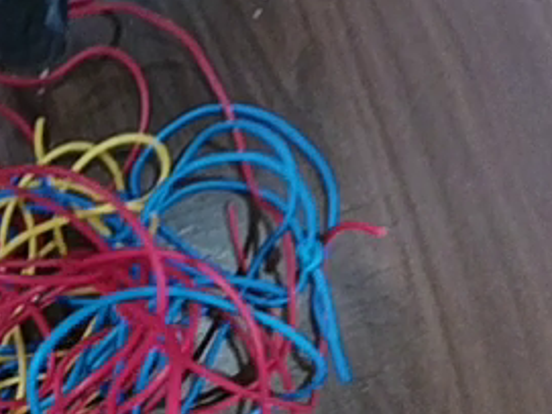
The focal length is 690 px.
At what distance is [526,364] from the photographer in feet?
0.689

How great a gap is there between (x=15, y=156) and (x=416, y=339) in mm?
128

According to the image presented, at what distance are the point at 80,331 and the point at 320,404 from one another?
0.241 ft

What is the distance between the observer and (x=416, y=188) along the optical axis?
20.9 cm

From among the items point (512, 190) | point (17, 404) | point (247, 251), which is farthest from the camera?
point (512, 190)

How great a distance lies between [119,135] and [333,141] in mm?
63

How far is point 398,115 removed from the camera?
21.1cm

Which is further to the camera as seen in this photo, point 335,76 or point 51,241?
point 335,76

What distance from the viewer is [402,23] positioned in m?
0.216

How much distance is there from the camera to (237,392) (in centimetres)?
17.8

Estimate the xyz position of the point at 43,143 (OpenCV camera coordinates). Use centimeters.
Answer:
(-6.5, -1.7, 18.6)

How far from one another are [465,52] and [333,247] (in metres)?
0.079

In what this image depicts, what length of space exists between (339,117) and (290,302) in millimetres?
57

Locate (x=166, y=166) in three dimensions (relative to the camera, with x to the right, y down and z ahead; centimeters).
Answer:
(-3.0, -1.1, 18.8)

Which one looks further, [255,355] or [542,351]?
[542,351]

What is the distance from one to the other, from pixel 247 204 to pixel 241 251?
0.044 ft

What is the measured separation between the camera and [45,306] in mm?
160

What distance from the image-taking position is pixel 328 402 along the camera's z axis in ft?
0.638

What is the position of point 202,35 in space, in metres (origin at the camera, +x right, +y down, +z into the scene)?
(-0.021, -0.051, 0.201)

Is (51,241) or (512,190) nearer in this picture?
(51,241)

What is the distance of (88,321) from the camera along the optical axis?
0.160 m

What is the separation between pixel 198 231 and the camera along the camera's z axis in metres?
0.193

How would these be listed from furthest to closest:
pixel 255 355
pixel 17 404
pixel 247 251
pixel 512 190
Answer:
1. pixel 512 190
2. pixel 247 251
3. pixel 255 355
4. pixel 17 404
